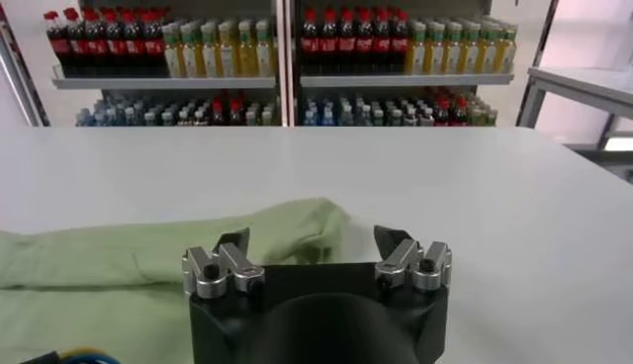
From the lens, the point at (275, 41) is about 1.27 m away.
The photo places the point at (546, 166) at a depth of 0.48 m.
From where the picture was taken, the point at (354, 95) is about 1.60 m away.
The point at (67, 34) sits 1.25 m from the camera.
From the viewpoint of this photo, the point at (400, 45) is 1.33 m away.
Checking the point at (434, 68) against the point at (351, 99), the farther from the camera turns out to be the point at (351, 99).
